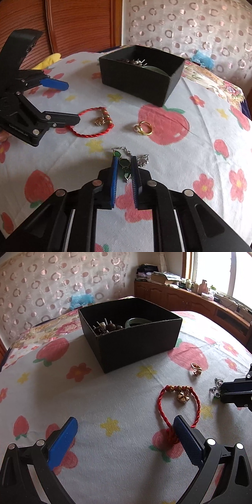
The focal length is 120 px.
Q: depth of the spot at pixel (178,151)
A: 13.6 centimetres
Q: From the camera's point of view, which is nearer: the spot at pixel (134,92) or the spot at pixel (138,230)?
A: the spot at pixel (138,230)
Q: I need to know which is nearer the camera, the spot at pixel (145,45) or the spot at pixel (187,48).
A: the spot at pixel (187,48)
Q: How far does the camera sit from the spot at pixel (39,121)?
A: 10.5 centimetres
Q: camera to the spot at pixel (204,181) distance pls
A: 11.0 centimetres
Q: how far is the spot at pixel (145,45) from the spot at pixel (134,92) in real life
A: 212.4 centimetres
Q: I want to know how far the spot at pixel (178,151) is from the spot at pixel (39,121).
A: 16.6 centimetres
